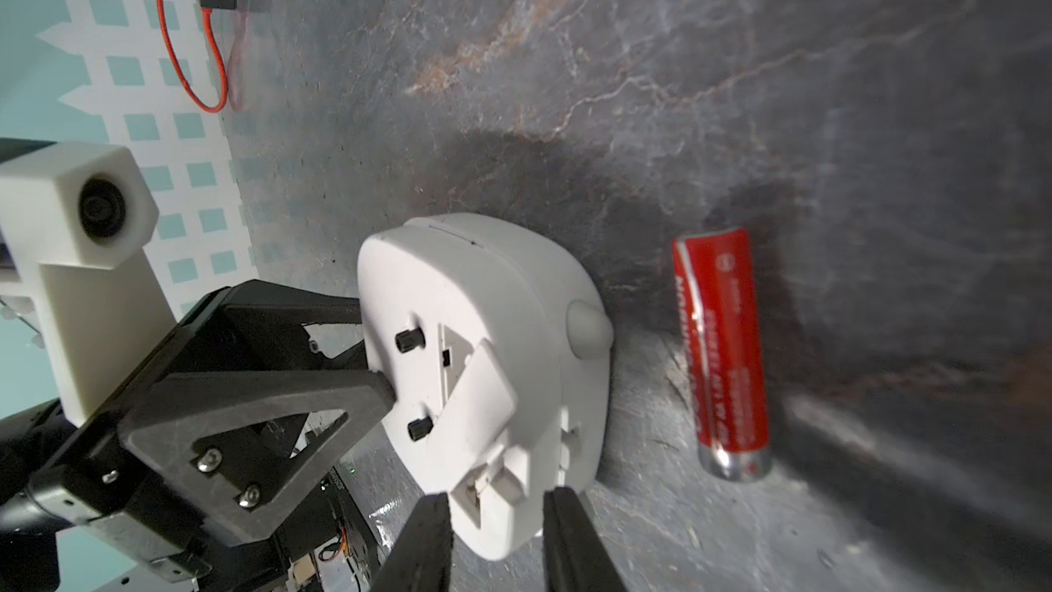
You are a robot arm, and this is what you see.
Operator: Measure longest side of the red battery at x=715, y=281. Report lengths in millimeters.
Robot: 47 mm.
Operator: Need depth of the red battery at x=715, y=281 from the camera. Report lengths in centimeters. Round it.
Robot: 8 cm.
